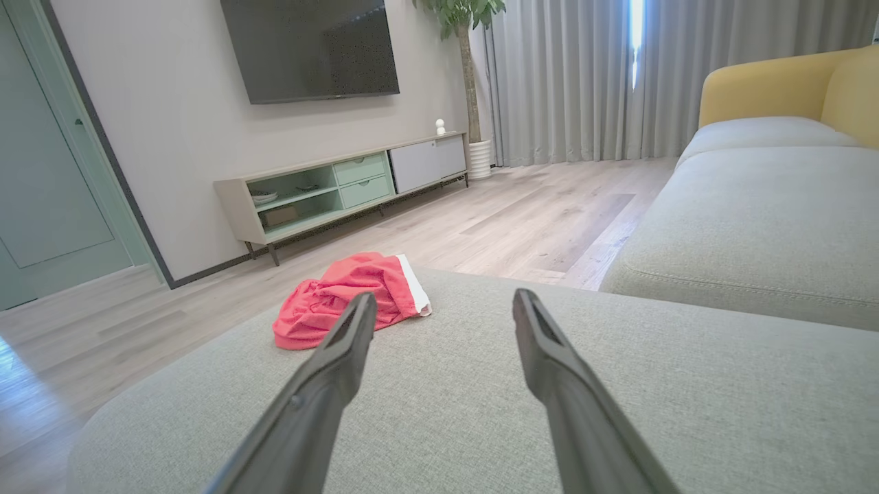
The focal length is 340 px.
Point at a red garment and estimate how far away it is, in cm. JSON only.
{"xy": [373, 273], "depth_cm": 42.8}
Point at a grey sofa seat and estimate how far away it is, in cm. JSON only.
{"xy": [755, 239], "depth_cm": 48.9}
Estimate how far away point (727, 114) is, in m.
2.026
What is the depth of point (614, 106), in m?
3.077
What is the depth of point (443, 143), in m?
2.788
